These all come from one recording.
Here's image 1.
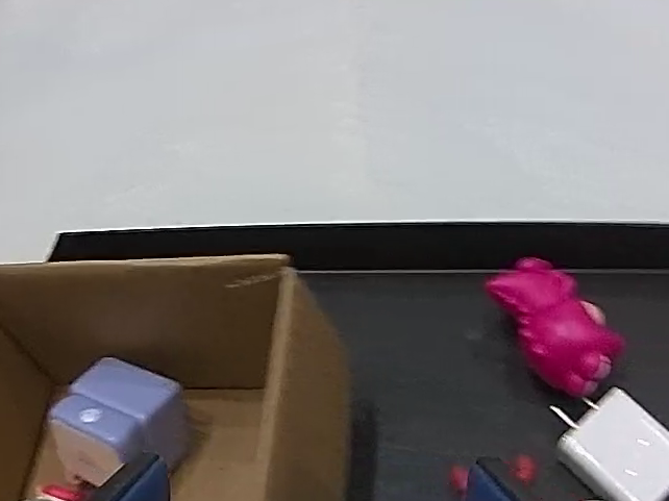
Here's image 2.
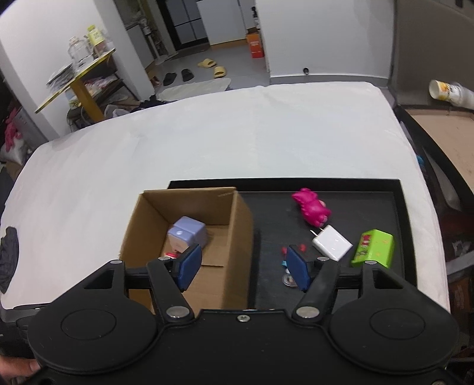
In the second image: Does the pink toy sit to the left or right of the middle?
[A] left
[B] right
B
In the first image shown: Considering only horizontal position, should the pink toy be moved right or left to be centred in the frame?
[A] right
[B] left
B
